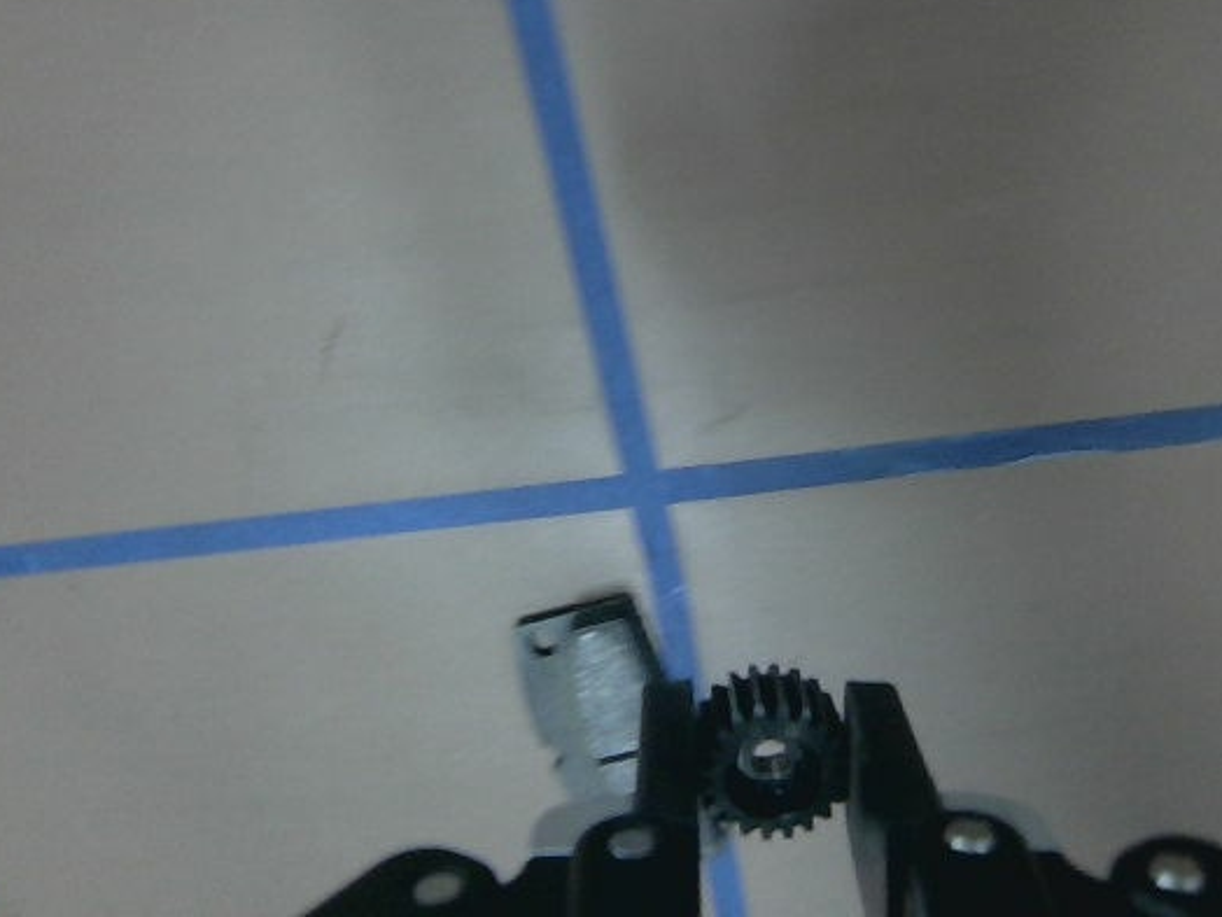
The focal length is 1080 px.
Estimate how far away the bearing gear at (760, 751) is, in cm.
13.9
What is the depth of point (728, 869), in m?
0.109
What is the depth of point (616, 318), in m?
0.268
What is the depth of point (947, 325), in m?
0.266
